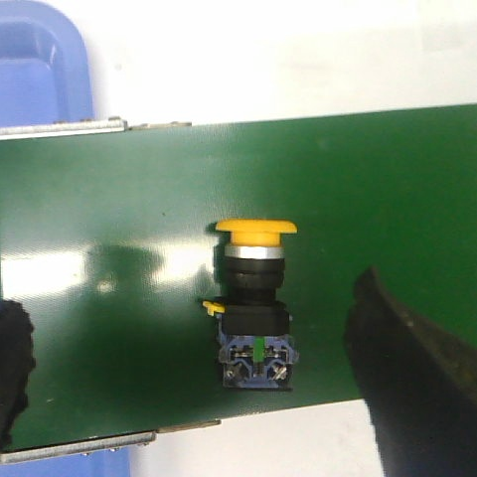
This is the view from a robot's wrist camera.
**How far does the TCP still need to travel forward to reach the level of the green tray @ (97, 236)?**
4.7 inches.

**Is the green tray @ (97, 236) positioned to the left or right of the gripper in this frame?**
Left.

